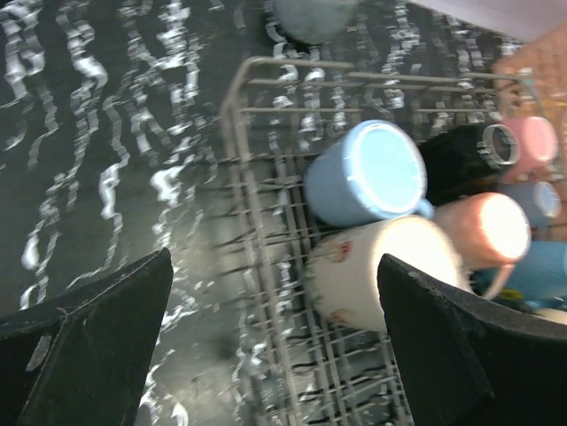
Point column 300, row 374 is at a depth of 36 cm.
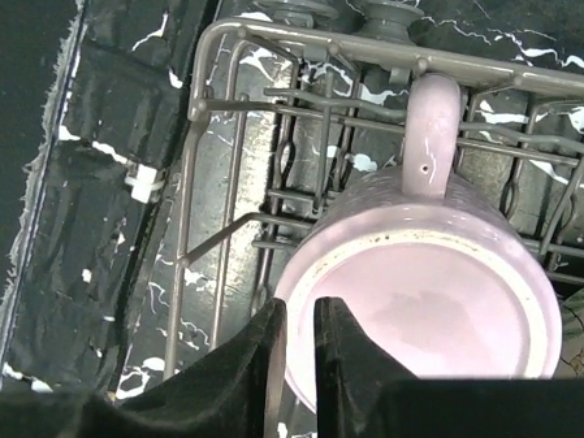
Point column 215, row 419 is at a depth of 6 cm.
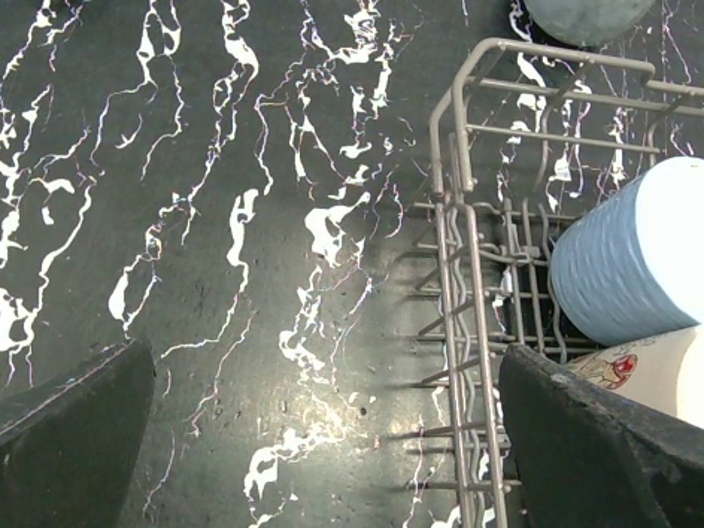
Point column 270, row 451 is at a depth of 32 cm.
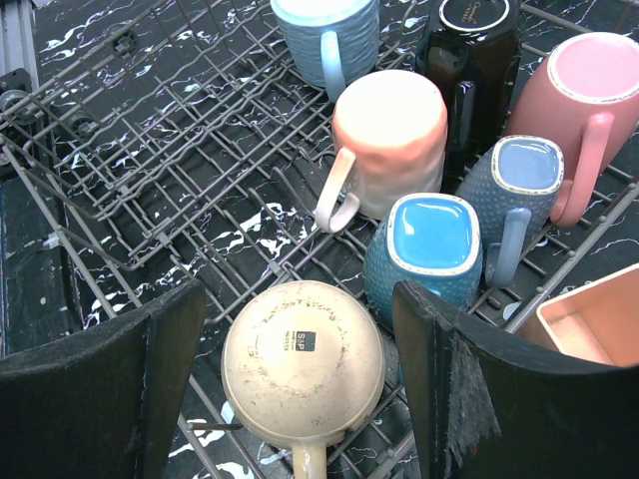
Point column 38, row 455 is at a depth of 6 cm.
